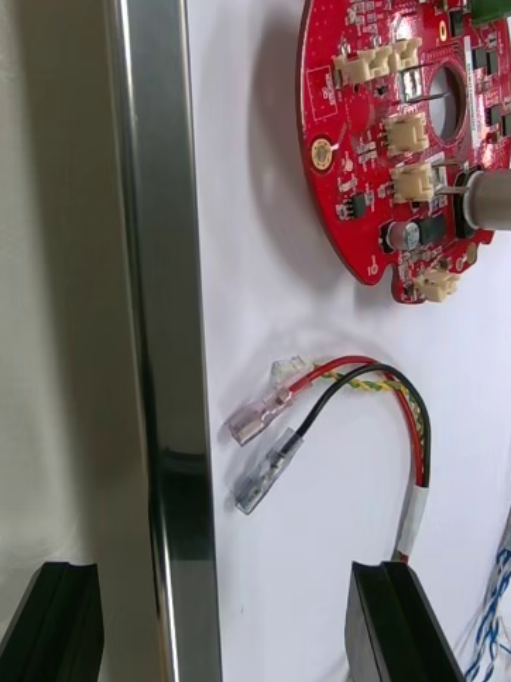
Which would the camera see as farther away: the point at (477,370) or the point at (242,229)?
The point at (477,370).
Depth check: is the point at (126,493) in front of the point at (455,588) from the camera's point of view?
Yes.
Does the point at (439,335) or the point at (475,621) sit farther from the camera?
The point at (475,621).
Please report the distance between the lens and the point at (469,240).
0.152 metres.
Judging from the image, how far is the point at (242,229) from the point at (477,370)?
0.112 metres.
